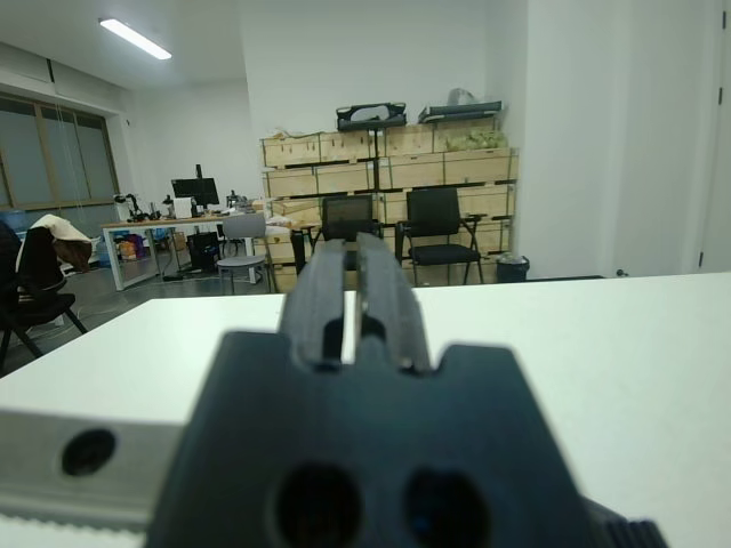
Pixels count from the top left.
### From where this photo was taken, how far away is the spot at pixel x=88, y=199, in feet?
13.4ft

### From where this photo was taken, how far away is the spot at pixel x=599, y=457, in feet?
0.8ft

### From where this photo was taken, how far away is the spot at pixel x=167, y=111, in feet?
13.1ft

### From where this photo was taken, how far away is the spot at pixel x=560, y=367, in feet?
1.1ft

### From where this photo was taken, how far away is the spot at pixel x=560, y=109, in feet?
6.8ft

